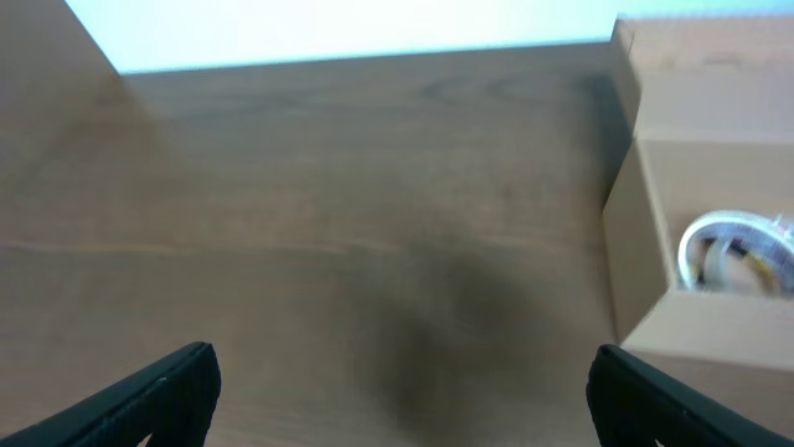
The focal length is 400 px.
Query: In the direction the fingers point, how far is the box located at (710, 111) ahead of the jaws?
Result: ~25.6 cm
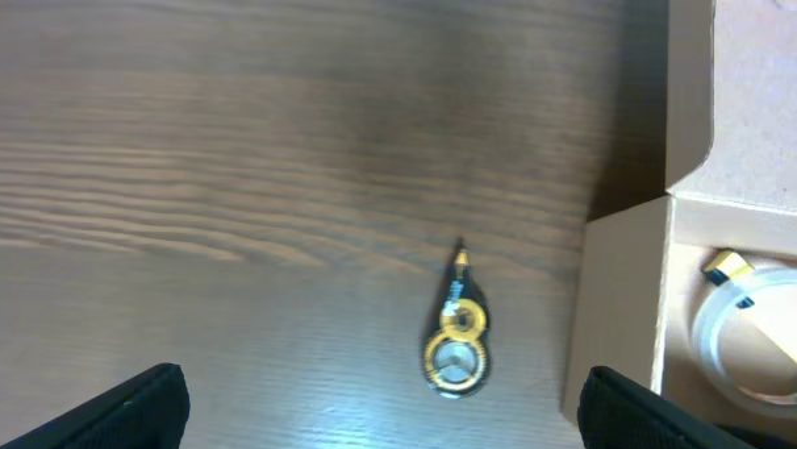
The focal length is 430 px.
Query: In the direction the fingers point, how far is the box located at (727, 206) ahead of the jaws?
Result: ~12.4 cm
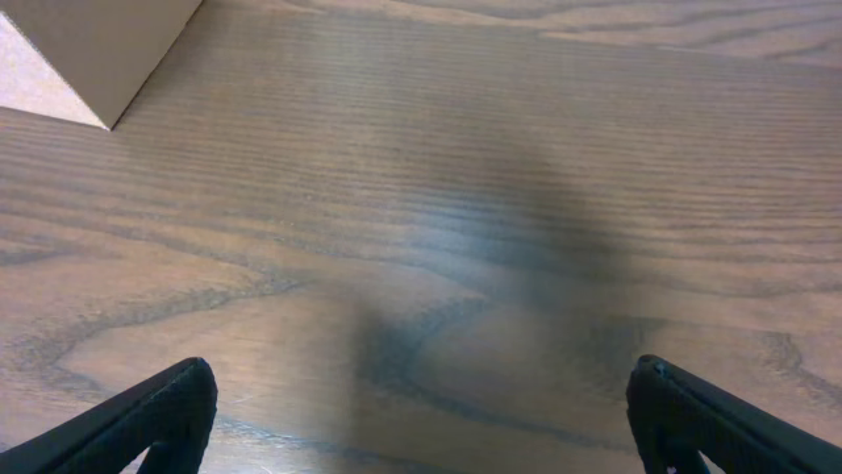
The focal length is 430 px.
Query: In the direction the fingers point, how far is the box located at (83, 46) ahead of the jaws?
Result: ~14.3 cm
